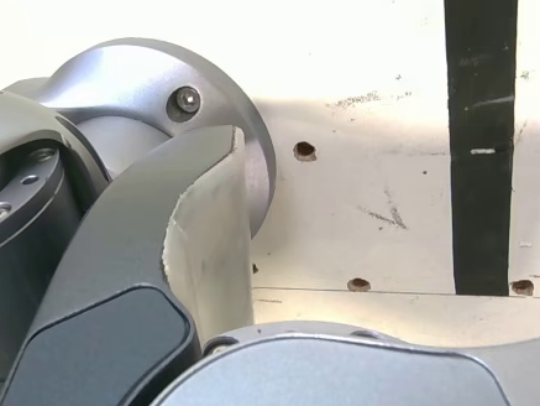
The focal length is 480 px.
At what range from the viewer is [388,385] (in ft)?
0.186

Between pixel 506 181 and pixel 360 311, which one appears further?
pixel 360 311

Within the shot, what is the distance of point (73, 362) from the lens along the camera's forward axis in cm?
6.5

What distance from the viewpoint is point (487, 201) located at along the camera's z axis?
18.5cm

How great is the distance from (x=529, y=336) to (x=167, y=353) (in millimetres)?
200

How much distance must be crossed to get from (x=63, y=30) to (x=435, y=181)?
0.511 feet

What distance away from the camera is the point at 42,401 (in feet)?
0.201

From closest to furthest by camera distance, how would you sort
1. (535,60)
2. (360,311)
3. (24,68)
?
(535,60)
(24,68)
(360,311)

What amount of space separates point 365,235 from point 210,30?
4.09 inches

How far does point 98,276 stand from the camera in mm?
76

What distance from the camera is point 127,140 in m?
0.166

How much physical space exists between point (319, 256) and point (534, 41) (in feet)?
0.383

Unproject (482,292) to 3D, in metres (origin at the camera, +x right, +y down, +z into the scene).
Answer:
(0.089, 0.037, 0.209)

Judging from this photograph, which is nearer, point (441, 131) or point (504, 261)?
point (441, 131)

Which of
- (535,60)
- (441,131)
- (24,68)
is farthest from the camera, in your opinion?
(24,68)

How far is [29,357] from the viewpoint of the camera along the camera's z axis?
0.218ft

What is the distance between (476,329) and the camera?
0.222 m

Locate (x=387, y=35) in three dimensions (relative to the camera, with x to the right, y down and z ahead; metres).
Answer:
(0.038, -0.055, 0.158)

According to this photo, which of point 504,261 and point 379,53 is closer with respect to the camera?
point 379,53

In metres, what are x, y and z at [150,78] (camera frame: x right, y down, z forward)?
(-0.043, -0.045, 0.170)

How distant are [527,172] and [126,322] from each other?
15.6cm

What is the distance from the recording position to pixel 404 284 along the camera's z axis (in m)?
0.216

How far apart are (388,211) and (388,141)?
0.031 metres
